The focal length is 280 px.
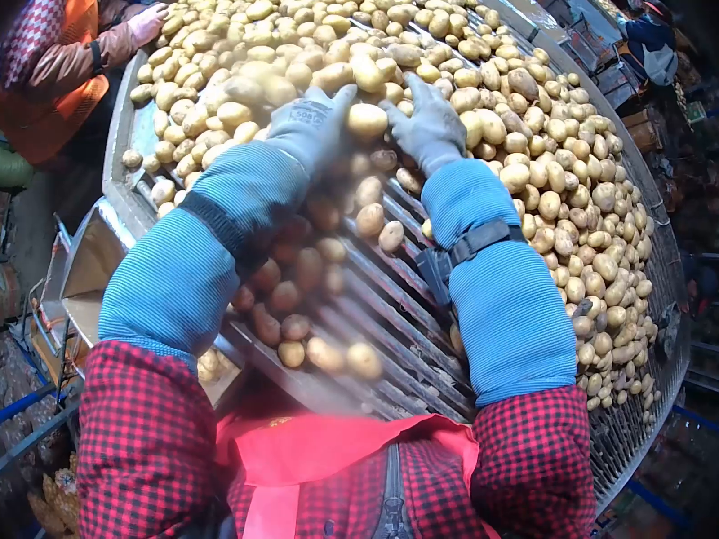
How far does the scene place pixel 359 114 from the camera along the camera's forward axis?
1.050 feet

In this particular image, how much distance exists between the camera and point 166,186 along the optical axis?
0.343m

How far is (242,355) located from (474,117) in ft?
1.602

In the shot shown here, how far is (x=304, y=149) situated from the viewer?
27.7cm

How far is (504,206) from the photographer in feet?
0.843

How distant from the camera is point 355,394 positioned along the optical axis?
403 millimetres

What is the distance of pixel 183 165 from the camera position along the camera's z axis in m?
0.348

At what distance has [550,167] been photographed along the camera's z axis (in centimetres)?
36.0

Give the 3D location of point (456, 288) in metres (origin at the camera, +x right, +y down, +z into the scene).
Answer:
(0.100, 0.019, 0.272)

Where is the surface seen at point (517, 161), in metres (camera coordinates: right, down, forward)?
(0.246, -0.170, 0.358)

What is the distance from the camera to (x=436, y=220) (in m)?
0.296

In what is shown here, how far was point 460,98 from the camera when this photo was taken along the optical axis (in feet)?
1.086

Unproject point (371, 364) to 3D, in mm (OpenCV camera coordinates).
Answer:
(17, 131, 368)
